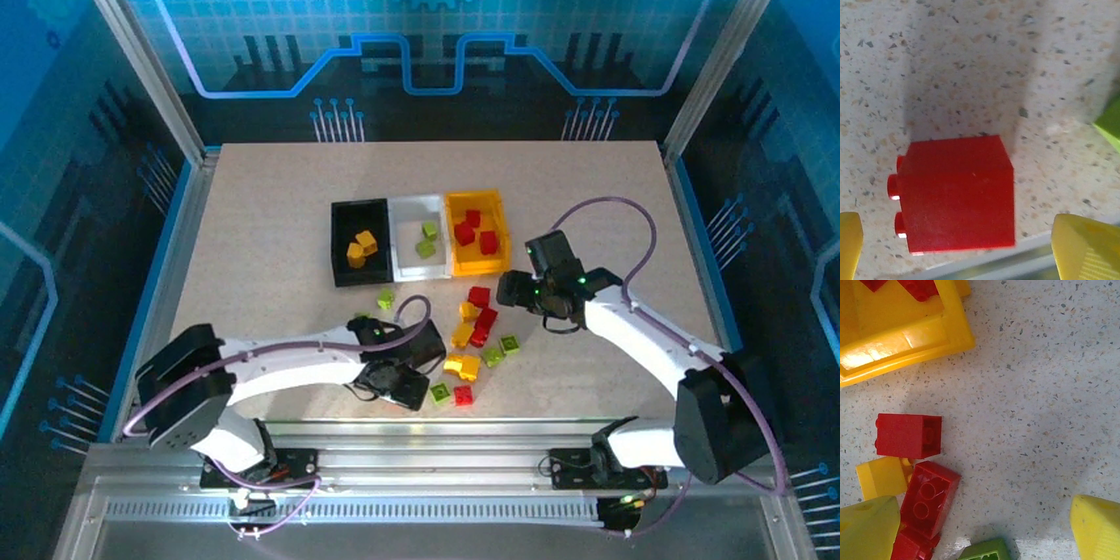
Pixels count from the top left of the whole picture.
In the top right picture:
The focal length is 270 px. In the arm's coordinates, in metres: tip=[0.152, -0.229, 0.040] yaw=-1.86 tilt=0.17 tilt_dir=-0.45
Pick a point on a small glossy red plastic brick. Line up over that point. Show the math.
Small glossy red plastic brick: at (956, 194)
Going straight down, the gripper lands at: (956, 227)
Offset right in the image ≈ 0.000 m
Offset up in the image ≈ 0.013 m
Image right, in the arm's axes = (cos(yaw), sin(yaw)) = (cos(-1.86), sin(-1.86)) = (-0.285, -0.958)
Image up, in the arm's axes = (-sin(yaw), cos(yaw)) = (0.958, -0.285)
Move = offset right × image right + offset up × image up = 0.000 × (-0.285, -0.958) + 0.013 × (0.958, -0.285) = (0.012, -0.004) m
New position = tip + move = (0.152, -0.229) + (0.012, -0.004) = (0.164, -0.233) m
Length of the move = √(0.012² + (-0.004)²) = 0.013 m
Lined up before moving (within 0.02 m)? 0.013 < 0.02, so yes
